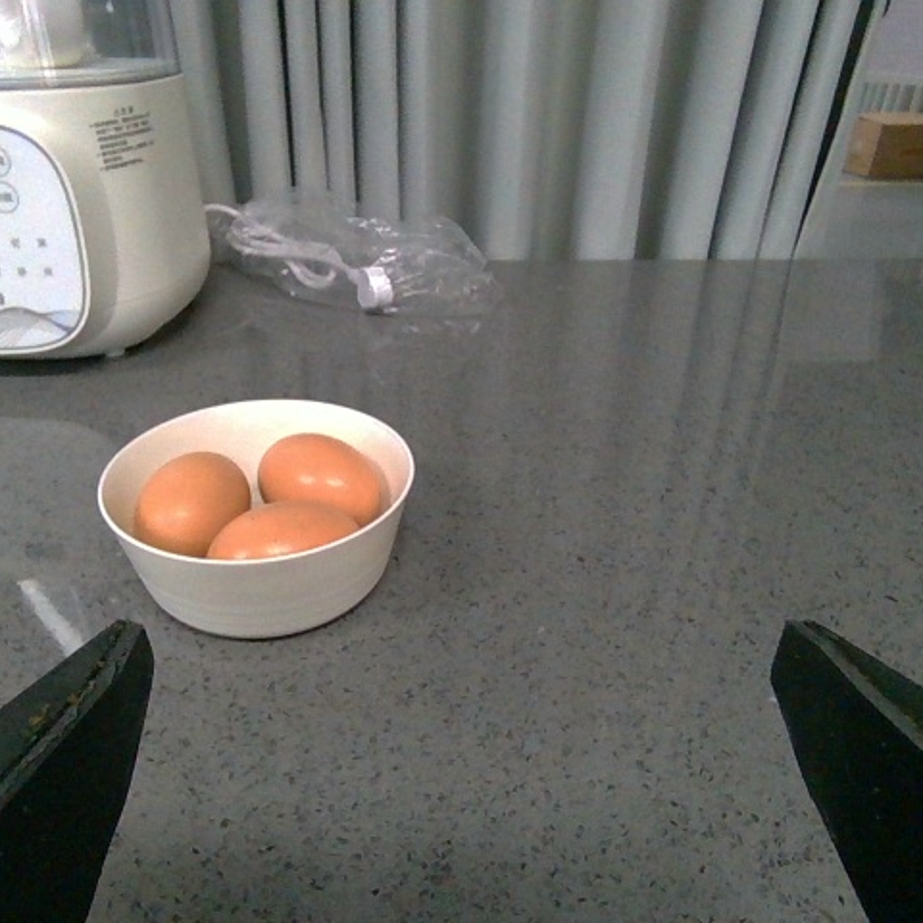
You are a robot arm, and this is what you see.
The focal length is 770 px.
Input: How far do the fingertips need to slide left or right to match up with the white kitchen appliance at column 6, row 162? Measure in millimetres.
Output: Left: 212 millimeters
Input: how far do the fingers have to go forward to get to the egg at column 304, row 466
Measure in millimetres.
Output: About 191 millimeters
Input: To grab the white bowl at column 272, row 597, do I steer left or right?
Output: Left
Input: Report the white kitchen appliance at column 6, row 162's offset above or below the gripper's aim line in the tool frame. Measure in millimetres.
Output: Up: 9 millimeters
Input: How far forward until the jaws are level with the white bowl at column 272, row 597? Measure in millimetres.
Output: About 124 millimeters
Input: 200 millimeters forward along the gripper axis — would that still leave it short of the white kitchen appliance at column 6, row 162? True or false?
Output: True
